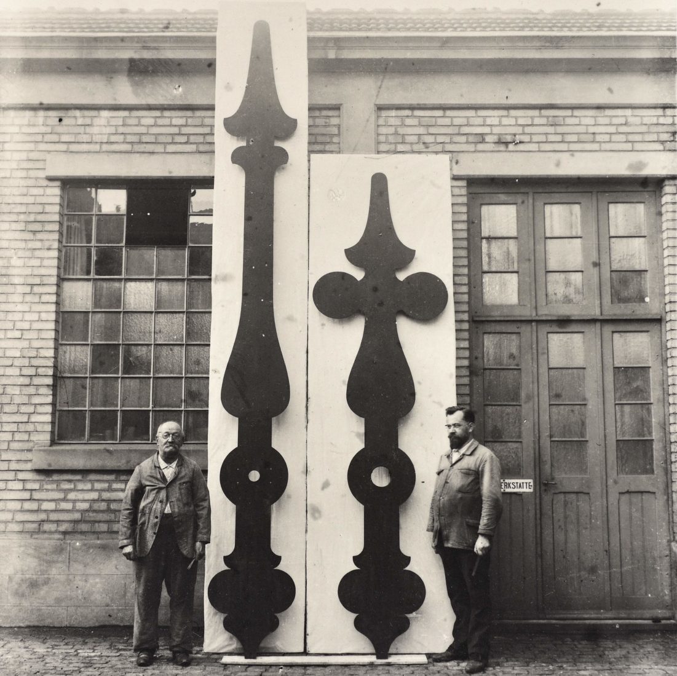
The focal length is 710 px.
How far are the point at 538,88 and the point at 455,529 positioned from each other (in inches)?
166

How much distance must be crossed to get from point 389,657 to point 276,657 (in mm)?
844

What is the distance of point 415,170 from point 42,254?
11.8ft

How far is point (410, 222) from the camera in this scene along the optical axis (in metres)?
5.84

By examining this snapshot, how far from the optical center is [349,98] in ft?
22.1

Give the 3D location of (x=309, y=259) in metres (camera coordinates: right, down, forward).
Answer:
(-0.24, -0.64, 5.81)

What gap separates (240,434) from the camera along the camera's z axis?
5590 millimetres

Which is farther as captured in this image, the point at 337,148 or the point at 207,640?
the point at 337,148

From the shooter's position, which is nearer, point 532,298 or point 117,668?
point 117,668

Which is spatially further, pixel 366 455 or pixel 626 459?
pixel 626 459

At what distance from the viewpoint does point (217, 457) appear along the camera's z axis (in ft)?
18.3

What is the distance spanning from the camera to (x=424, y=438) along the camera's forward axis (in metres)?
5.62

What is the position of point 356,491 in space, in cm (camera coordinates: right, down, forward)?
(14, 119, 552)

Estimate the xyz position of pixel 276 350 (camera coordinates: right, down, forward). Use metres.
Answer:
(-0.49, 0.10, 5.68)

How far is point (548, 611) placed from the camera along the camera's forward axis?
637 cm

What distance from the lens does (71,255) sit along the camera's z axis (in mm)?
6891

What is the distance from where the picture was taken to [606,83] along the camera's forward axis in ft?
22.2

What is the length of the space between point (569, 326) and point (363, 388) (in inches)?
90.6

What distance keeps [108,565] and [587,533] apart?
431cm

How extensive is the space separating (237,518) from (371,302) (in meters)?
2.00

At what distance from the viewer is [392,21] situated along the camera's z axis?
665cm
